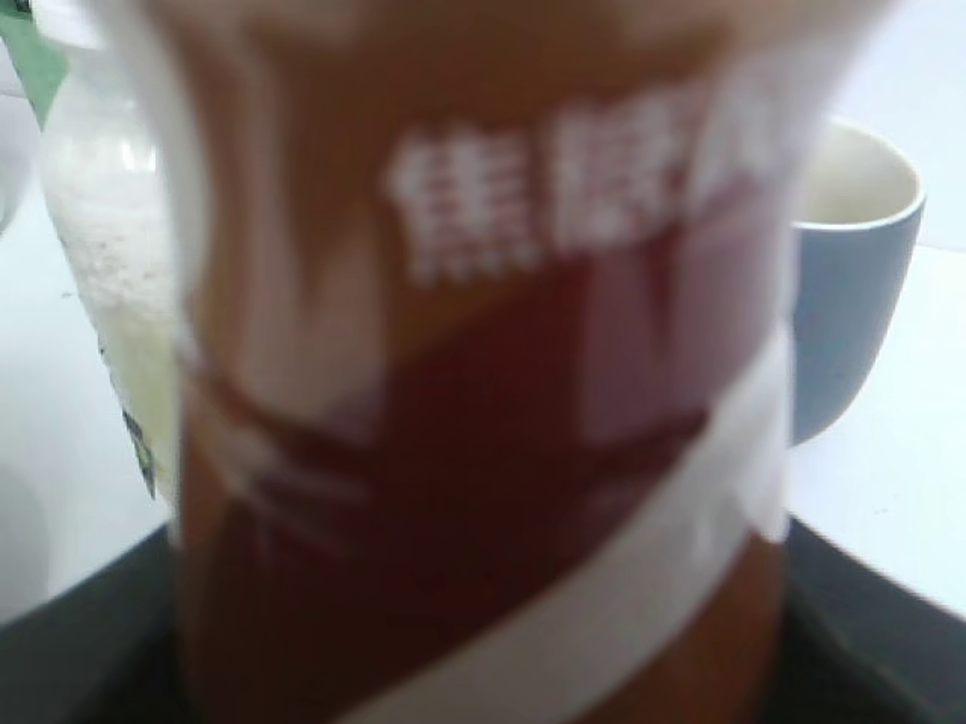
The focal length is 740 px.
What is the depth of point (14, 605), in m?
0.178
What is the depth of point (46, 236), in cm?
29.5
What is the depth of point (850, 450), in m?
0.230
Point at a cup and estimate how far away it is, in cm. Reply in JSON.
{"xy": [856, 230], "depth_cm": 17.3}
